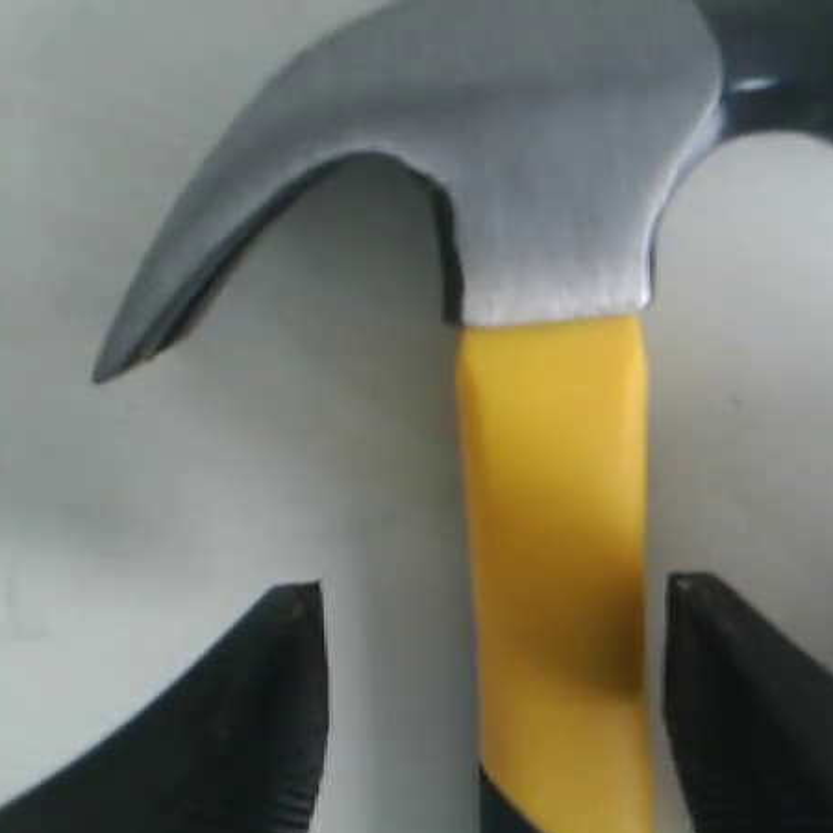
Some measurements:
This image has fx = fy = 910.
Where is the yellow handle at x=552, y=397 vertically relative to where my hand is pointing, in the wrist camera image? A rough figure will do.
3 centimeters up
Tell me the distance from the viewpoint to the yellow handle. A rough figure will do.
11 centimeters
to point at the hammer how must the gripper move in left right and up down
A rough figure will do.
1 centimeter to the right / 7 centimeters up
